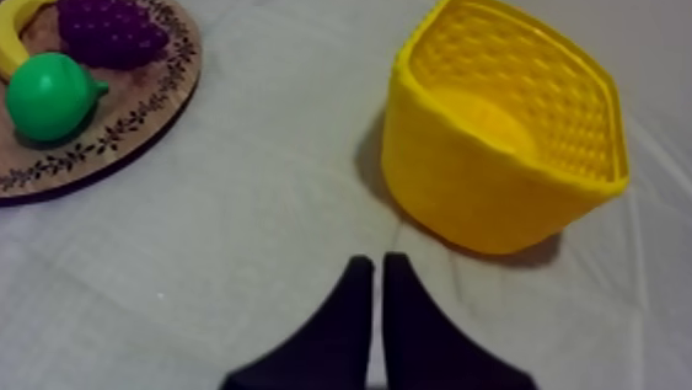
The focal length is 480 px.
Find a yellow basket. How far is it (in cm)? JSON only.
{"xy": [505, 159], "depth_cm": 26.6}
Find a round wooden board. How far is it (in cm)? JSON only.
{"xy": [17, 169], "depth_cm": 24.9}
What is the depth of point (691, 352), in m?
0.347
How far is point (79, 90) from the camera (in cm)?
27.0
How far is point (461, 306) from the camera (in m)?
0.313
